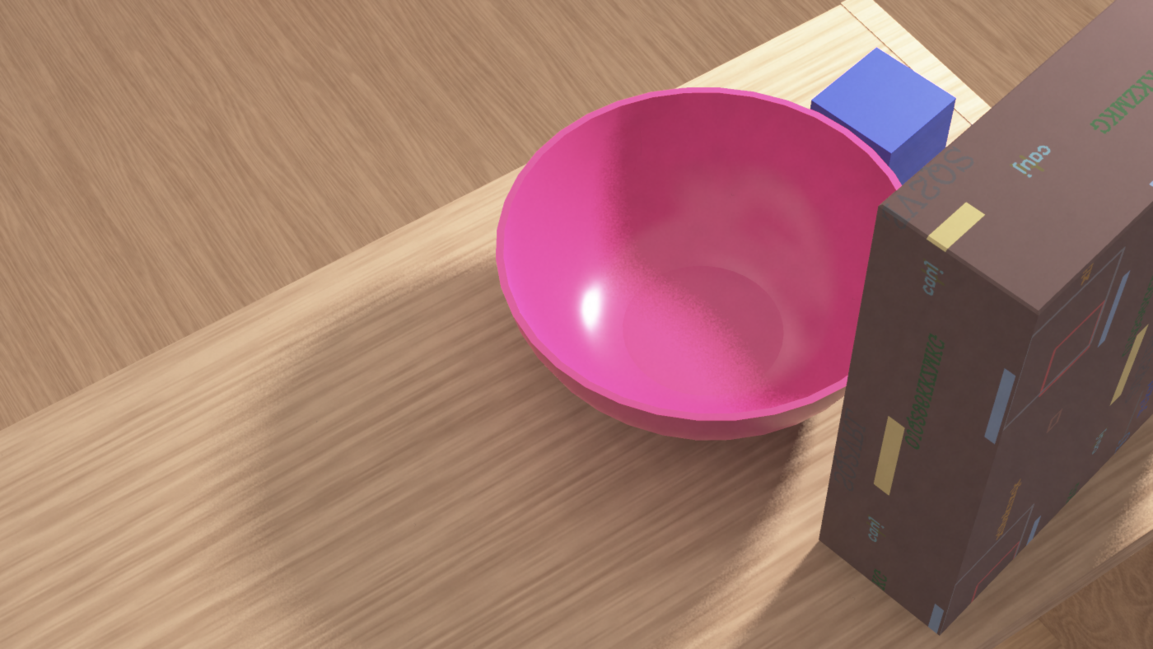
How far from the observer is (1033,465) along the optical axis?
2.045 ft

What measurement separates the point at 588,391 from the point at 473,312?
4.25 inches

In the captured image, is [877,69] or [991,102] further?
[991,102]

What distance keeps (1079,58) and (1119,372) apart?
12.2 centimetres

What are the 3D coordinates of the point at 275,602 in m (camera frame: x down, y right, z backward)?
(0.103, -0.111, -0.685)

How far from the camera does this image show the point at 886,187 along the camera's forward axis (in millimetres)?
727

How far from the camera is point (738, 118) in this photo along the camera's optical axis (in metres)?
0.759

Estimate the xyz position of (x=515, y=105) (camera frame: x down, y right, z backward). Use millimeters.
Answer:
(-310, -87, -2621)

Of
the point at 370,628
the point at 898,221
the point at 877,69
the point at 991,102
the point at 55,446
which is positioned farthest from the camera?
the point at 991,102

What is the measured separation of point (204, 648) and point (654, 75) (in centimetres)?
204.8

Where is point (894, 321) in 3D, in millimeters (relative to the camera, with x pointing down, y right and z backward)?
(-1, 98, -570)

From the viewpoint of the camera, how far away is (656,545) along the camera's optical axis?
0.697 m

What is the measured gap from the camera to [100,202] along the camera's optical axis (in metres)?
2.526

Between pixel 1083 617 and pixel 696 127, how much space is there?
35.7 centimetres

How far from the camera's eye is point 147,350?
237.7 cm

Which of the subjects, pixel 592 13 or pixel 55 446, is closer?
pixel 55 446

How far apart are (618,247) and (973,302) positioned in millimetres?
254

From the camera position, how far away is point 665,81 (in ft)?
8.675

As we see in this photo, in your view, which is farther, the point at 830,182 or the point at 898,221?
the point at 830,182

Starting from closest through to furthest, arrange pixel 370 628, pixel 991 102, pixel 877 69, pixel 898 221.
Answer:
1. pixel 898 221
2. pixel 370 628
3. pixel 877 69
4. pixel 991 102

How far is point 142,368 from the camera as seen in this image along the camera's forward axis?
2.456ft

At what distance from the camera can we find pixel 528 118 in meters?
2.606

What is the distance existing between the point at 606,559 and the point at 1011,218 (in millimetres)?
228
